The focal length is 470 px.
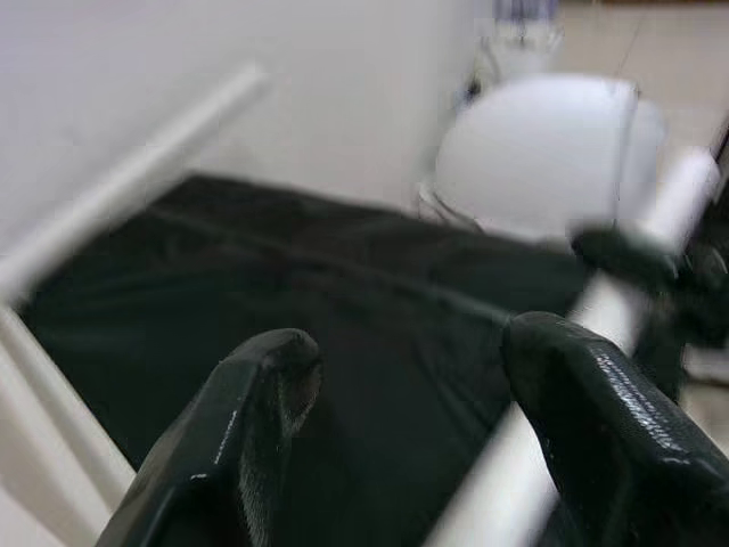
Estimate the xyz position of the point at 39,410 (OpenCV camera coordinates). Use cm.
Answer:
(-23.4, 9.3, 31.8)

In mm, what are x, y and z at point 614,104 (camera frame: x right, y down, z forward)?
(481, -348, 929)

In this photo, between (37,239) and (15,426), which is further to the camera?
(37,239)

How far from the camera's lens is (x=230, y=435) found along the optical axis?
0.061 metres

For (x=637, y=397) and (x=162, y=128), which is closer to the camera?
(x=637, y=397)

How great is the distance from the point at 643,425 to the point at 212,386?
6.1cm

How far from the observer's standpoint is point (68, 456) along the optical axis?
293 millimetres

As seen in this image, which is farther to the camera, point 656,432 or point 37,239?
point 37,239

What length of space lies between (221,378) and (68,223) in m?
0.540

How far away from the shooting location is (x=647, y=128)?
0.930 metres

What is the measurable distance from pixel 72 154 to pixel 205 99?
181mm

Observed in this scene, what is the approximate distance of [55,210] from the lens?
489 millimetres

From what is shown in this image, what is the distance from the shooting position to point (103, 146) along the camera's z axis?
51.7cm

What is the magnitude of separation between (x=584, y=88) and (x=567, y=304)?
79.8 centimetres

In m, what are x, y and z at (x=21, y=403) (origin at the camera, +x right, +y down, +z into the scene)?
(-0.252, 0.090, 0.325)

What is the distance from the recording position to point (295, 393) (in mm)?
85

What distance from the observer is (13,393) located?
1.090 feet

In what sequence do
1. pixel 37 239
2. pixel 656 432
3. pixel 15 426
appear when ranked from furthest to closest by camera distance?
pixel 37 239
pixel 15 426
pixel 656 432

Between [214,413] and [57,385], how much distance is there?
13.32 inches

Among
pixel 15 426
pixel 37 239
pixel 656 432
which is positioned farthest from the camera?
pixel 37 239

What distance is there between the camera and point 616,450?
62 millimetres

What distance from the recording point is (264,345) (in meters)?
0.085

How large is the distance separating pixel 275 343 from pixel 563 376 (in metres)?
0.050
